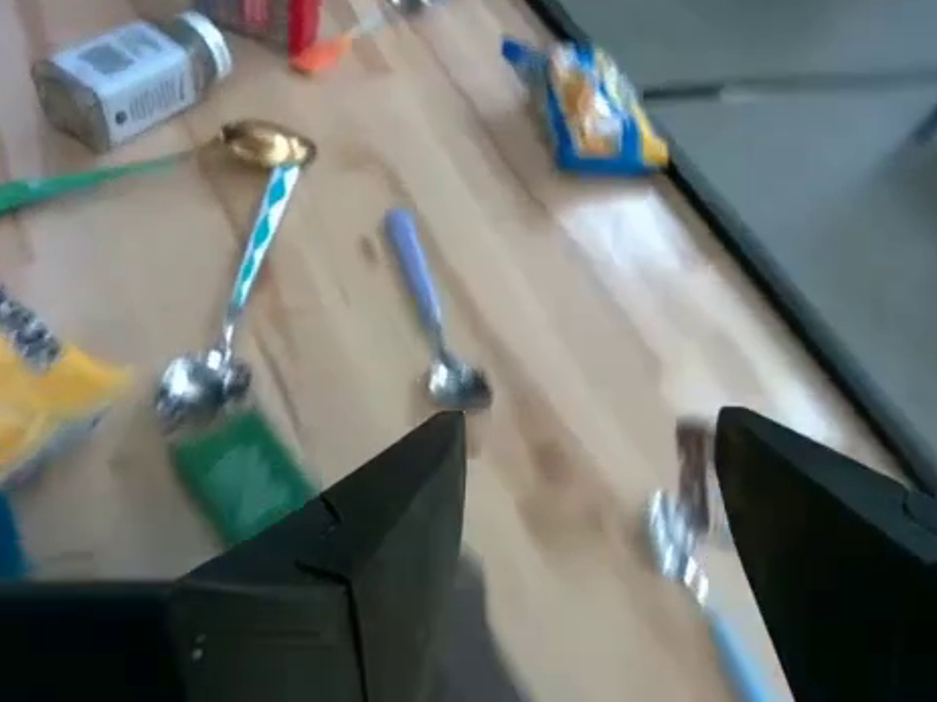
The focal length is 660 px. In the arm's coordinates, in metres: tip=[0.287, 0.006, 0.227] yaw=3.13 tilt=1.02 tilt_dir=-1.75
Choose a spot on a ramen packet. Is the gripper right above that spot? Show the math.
Ramen packet: at (608, 142)
Spot straight below the gripper: (420, 682)
Offset right in the picture ≈ 0.098 m
Offset up in the picture ≈ 0.374 m
Picture right, in the arm's axes = (cos(yaw), sin(yaw)) = (cos(3.13), sin(3.13)) = (-1.000, 0.012)
Picture up, in the arm's axes = (-sin(yaw), cos(yaw)) = (-0.012, -1.000)
Move = offset right × picture right + offset up × picture up = 0.098 × (-1.000, 0.012) + 0.374 × (-0.012, -1.000) = (-0.102, -0.373) m
Goal = tip + move = (0.287, 0.006) + (-0.102, -0.373) = (0.185, -0.367) m
Length of the move = √((-0.102)² + (-0.373)²) = 0.387 m
Lined up (within 0.02 m)? 0.387 ≥ 0.02, so no
